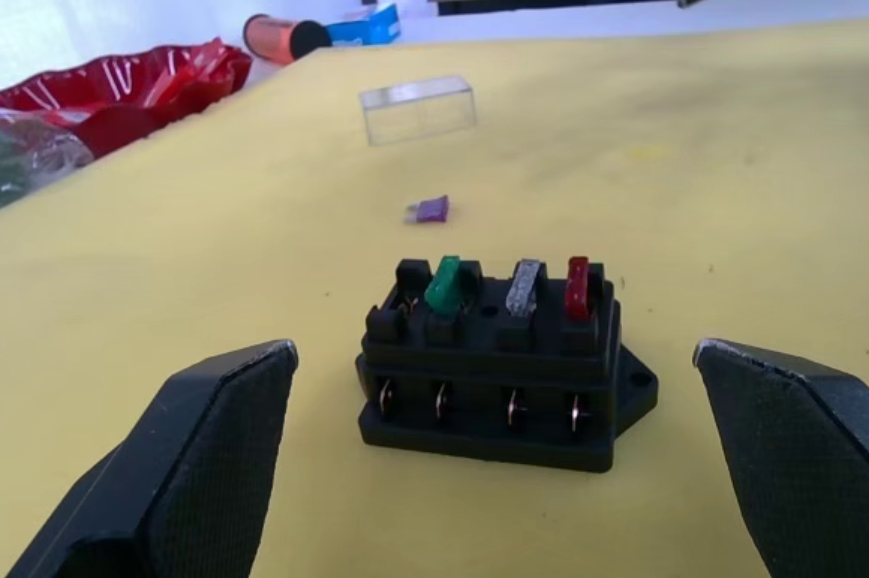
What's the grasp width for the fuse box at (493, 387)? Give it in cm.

about 5.0 cm

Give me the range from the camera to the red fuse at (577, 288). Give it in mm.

about 139 mm

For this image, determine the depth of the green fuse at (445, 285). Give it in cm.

about 14.9 cm

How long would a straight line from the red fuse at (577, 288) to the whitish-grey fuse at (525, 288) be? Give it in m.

about 0.013 m

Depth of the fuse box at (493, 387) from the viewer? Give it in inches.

about 5.8 in

